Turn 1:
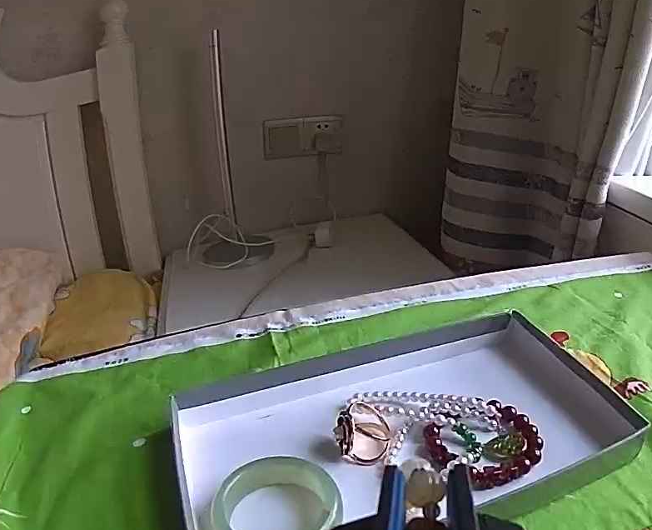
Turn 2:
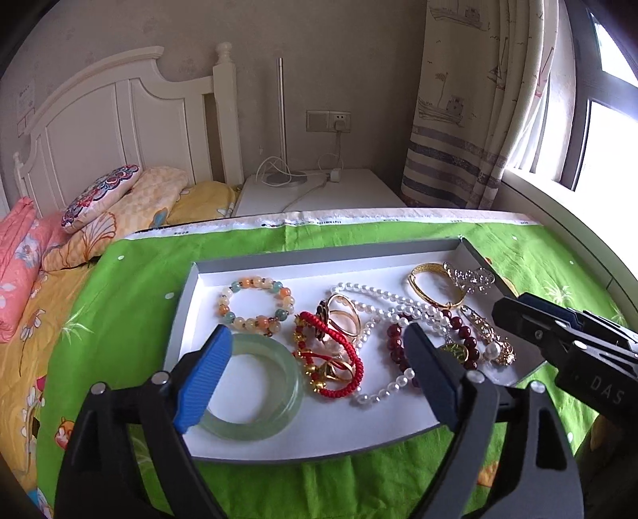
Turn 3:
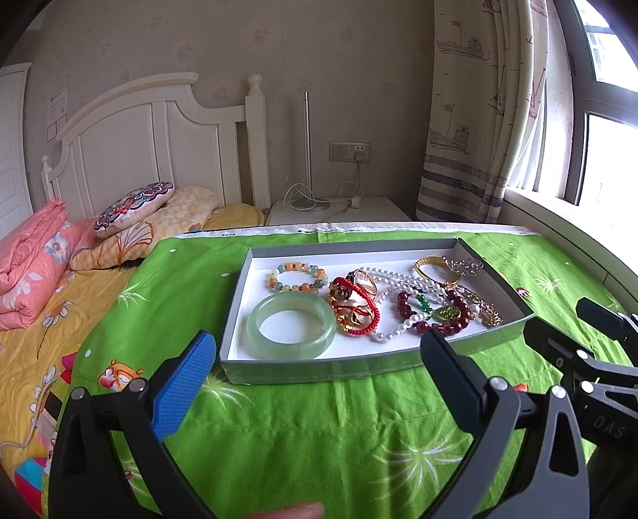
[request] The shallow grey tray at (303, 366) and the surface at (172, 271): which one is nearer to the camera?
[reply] The shallow grey tray at (303, 366)
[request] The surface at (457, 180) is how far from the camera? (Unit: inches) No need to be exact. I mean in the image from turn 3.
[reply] Roughly 29 inches
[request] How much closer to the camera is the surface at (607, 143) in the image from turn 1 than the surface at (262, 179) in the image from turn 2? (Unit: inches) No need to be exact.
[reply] 9 inches
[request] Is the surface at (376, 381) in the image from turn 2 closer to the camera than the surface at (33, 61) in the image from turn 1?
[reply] Yes
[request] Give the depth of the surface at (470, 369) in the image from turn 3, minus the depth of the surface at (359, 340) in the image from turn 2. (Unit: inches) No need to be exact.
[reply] -4 inches
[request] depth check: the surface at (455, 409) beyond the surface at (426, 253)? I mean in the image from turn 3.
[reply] No
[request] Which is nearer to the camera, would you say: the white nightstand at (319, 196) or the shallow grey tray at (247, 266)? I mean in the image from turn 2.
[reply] The shallow grey tray
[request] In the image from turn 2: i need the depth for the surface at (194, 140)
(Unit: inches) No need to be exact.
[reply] Roughly 30 inches
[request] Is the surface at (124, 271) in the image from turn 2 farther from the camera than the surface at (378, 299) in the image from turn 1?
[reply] No
